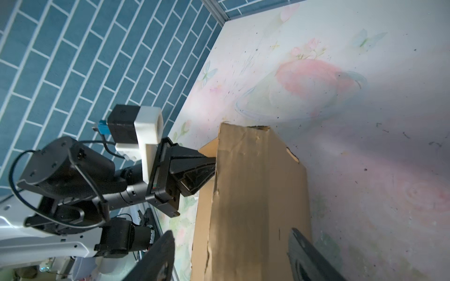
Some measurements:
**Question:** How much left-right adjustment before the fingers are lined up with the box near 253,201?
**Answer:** Probably 2.1 cm right.

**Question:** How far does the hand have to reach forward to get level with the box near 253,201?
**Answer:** 3.1 cm along the approach axis.

